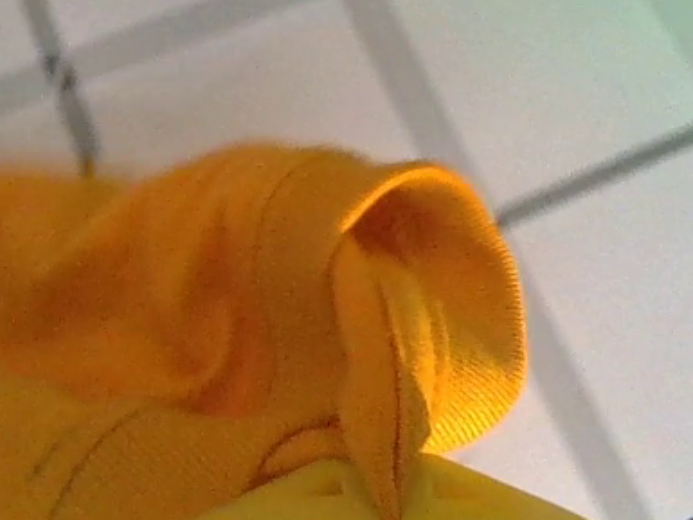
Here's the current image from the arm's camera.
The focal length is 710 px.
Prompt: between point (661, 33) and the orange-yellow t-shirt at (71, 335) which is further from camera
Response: point (661, 33)

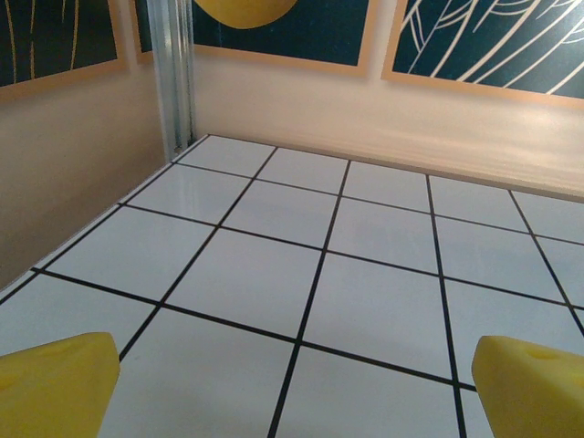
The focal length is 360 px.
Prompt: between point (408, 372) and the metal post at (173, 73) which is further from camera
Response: the metal post at (173, 73)

